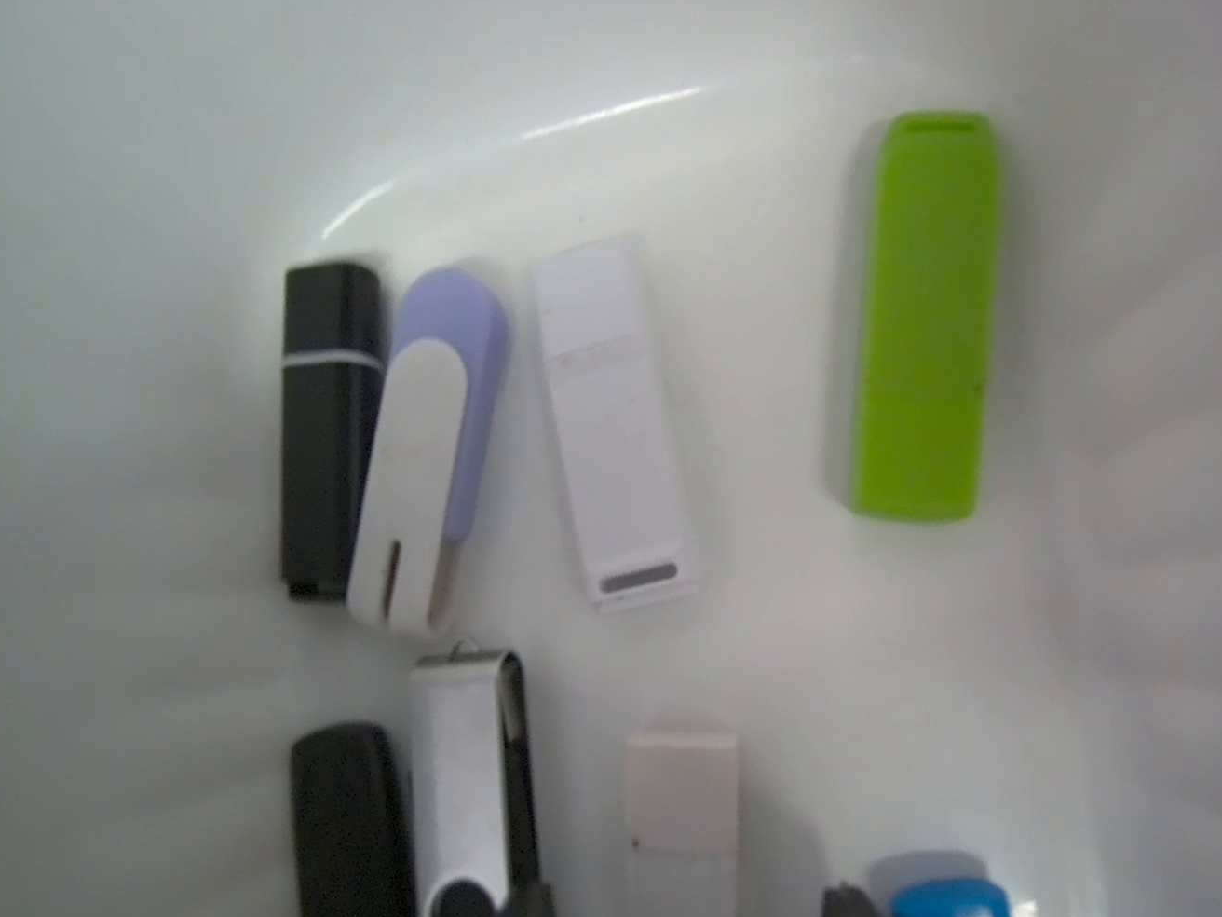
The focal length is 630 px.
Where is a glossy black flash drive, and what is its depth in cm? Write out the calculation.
Pixel: (352, 851)
Endpoints: (299, 895), (413, 883)
Size in pixels = sqrt((413 - 299)**2 + (895 - 883)**2) = 115 px
Physical size ~ 2.0 cm
Distance from the camera = focal length * physical size / size in pixels = 630 * 2.0 / 115 = 11.0 cm
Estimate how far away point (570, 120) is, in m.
0.112
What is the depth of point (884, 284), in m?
0.099
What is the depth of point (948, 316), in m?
0.098
